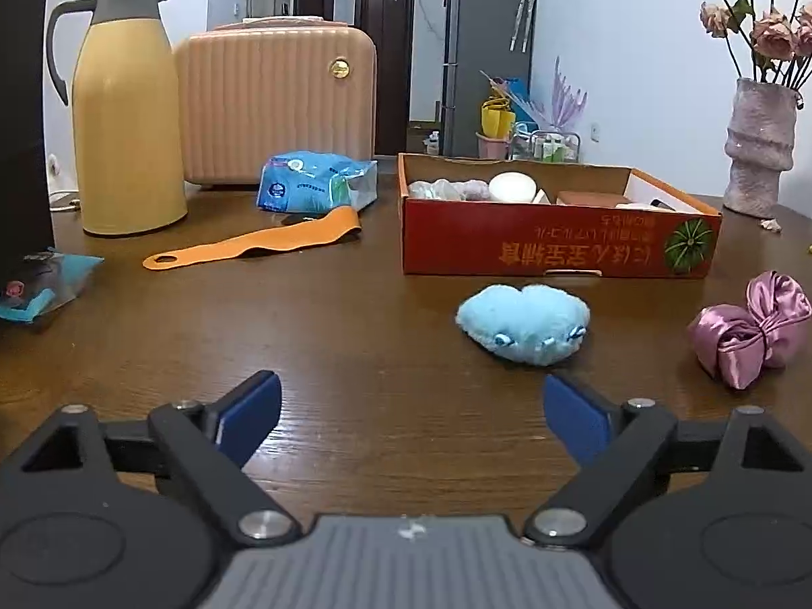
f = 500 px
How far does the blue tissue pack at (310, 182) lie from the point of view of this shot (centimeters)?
The depth is 60.0 centimeters.
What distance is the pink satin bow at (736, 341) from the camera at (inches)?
I'd say 11.2 inches.
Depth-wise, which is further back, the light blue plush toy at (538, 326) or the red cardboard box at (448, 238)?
That would be the red cardboard box.
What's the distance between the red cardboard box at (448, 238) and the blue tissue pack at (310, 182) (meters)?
Close to 0.235 meters.
